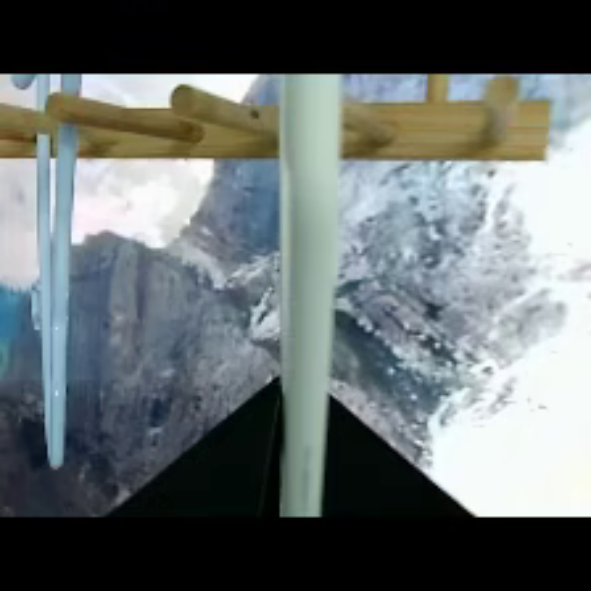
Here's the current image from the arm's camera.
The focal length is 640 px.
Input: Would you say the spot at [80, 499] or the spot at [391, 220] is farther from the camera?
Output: the spot at [80, 499]
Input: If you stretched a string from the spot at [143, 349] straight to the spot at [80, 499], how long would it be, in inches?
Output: 3.5 inches
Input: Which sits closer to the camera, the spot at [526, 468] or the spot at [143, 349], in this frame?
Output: the spot at [526, 468]
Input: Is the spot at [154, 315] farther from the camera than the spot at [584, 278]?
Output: yes
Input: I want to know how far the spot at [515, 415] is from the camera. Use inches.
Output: 9.7 inches
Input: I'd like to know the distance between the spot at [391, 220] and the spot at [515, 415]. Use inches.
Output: 3.5 inches
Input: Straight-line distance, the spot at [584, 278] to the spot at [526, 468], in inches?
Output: 3.0 inches
